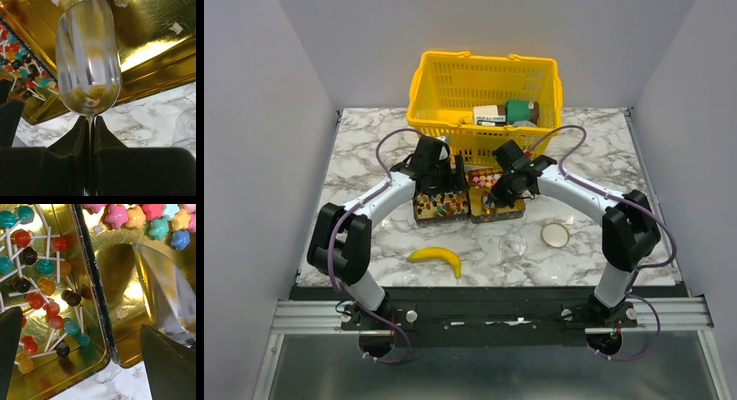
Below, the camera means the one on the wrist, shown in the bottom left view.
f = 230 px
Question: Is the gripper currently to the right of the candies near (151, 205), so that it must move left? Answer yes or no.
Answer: No

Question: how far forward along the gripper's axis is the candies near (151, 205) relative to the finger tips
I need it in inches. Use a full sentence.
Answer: Along where the gripper points, the separation between its tips and the candies near (151, 205) is 5.6 inches.

